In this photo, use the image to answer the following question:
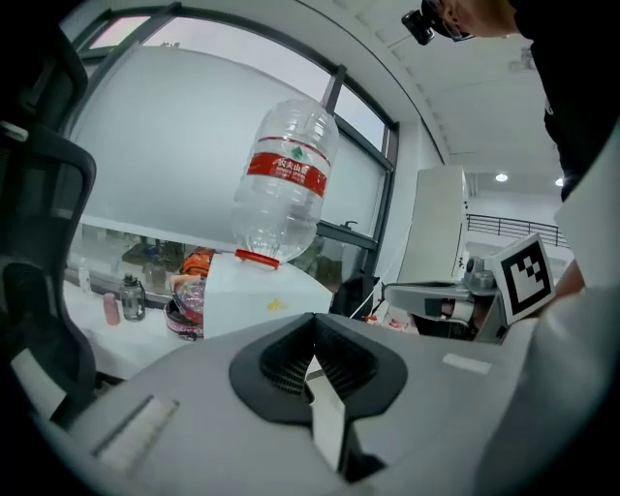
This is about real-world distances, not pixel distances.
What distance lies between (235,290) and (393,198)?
152.7 cm

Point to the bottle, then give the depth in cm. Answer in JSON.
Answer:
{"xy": [286, 184], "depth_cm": 29.7}

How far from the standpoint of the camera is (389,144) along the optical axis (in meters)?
1.327

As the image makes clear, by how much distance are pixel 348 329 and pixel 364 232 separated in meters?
1.327

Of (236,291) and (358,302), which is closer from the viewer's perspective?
(236,291)

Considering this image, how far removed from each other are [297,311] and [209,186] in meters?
0.746

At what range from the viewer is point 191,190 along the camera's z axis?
0.586 meters

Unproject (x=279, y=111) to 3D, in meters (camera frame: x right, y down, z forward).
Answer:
(-0.081, -0.340, 0.287)

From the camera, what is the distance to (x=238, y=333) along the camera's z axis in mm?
77

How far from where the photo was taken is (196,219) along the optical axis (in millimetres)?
626

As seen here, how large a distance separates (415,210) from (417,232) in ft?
0.668

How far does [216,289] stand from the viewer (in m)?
0.216

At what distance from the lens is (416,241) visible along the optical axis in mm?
1065

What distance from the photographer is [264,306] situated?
24.8 centimetres

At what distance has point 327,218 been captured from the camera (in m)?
1.050

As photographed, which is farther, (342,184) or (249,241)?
(342,184)

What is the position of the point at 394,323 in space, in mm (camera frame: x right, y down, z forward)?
(640, 590, 965)

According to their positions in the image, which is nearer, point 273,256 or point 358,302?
point 273,256
